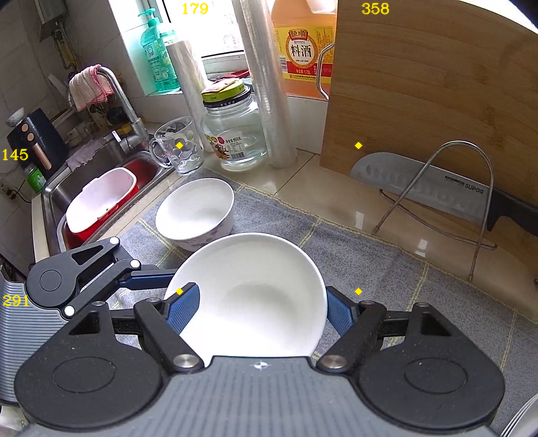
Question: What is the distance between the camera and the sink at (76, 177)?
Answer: 30.8 in

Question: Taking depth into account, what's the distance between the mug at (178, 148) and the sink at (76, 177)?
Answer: 26.9 in

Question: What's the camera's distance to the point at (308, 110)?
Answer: 14.6 in

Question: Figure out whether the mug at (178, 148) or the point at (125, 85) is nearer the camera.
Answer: the mug at (178, 148)

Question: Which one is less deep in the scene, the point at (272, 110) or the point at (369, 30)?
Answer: the point at (369, 30)

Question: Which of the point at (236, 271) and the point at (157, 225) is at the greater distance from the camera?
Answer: the point at (157, 225)

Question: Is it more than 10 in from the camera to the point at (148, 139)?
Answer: yep

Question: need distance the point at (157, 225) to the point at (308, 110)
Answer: 11.5 in

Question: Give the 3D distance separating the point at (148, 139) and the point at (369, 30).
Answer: 23.6 in

